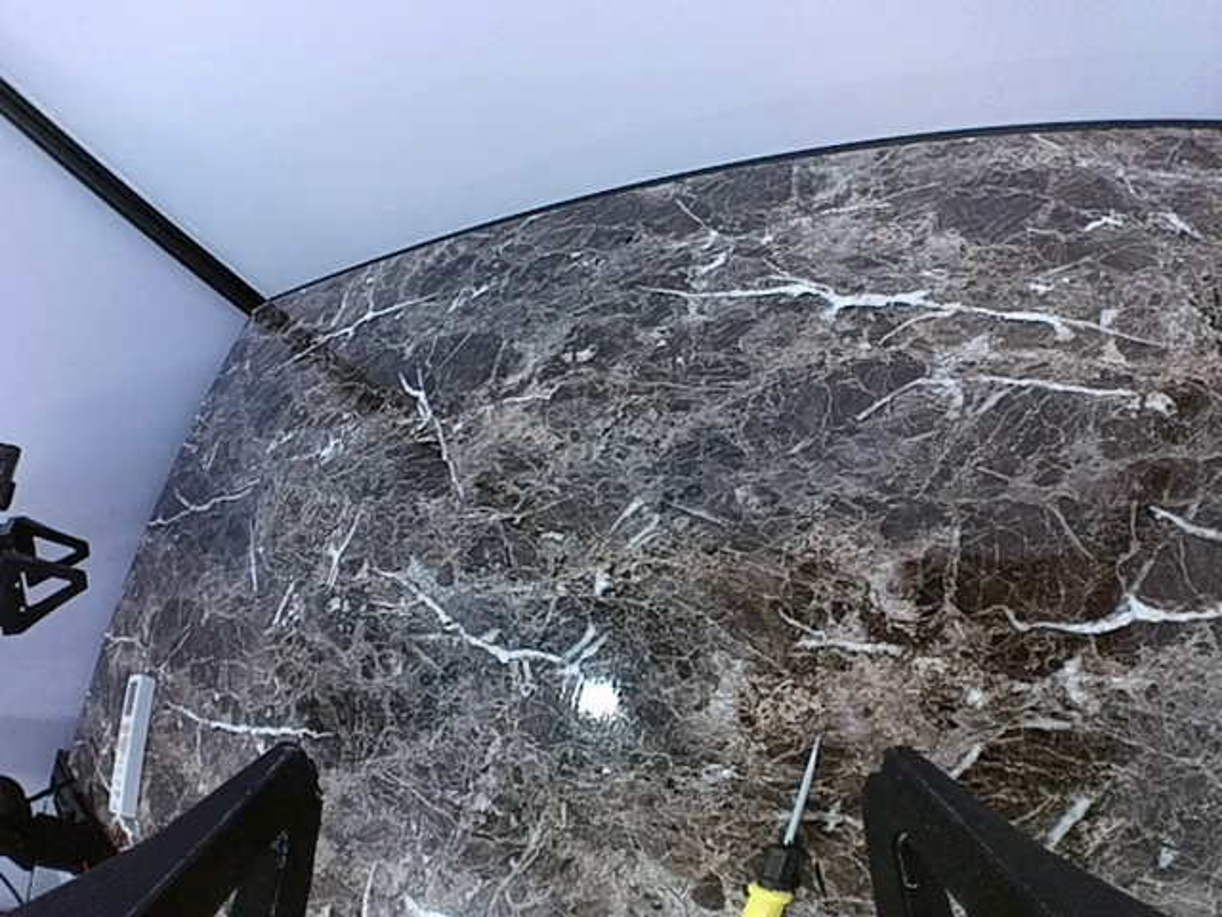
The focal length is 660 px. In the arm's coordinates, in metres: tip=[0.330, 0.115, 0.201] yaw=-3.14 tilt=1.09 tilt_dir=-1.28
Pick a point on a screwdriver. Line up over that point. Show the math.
Screwdriver: at (770, 893)
Going straight down, the gripper lands at: (820, 806)
Gap right in the image ≈ -0.019 m
Gap up in the image ≈ -0.034 m
Image right, in the arm's axes = (cos(yaw), sin(yaw)) = (cos(-3.14), sin(-3.14)) = (-1.000, -0.002)
Image up, in the arm's axes = (-sin(yaw), cos(yaw)) = (0.002, -1.000)
Move = gap right · image right + gap up · image up = -0.019 · (-1.000, -0.002) + (-0.034) · (0.002, -1.000) = (0.019, 0.034) m
New position = tip + move = (0.330, 0.115) + (0.019, 0.034) = (0.349, 0.149) m
Length of the move = √(0.019² + 0.034²) = 0.039 m
Lined up to begin with (within 0.02 m)? 0.039 ≥ 0.02, so no
